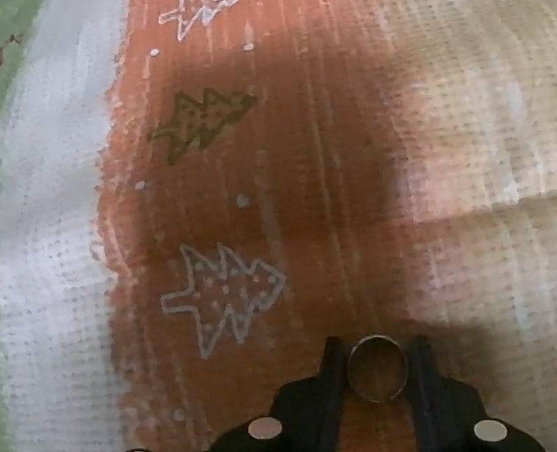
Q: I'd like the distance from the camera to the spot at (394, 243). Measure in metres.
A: It's roughly 0.122 metres from the lens.
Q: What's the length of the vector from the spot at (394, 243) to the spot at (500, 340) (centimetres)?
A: 4.3 centimetres or so.
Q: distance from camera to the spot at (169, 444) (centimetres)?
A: Approximately 11.8 centimetres.
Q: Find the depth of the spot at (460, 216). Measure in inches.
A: Its depth is about 4.7 inches.
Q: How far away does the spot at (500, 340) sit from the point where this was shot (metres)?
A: Approximately 0.107 metres.
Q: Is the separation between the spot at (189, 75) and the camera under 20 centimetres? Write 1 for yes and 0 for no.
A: 1
